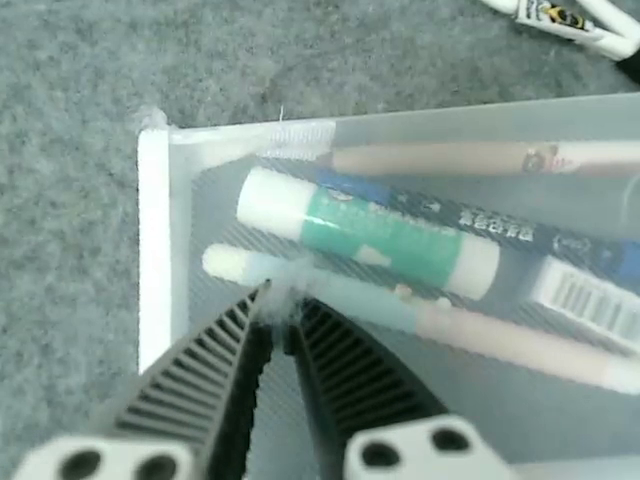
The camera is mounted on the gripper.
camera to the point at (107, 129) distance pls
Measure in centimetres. 15.8 cm
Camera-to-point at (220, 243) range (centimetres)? 15.1 cm
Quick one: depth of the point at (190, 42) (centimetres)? 16.3 cm
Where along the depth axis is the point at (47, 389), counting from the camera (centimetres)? 14.4 cm
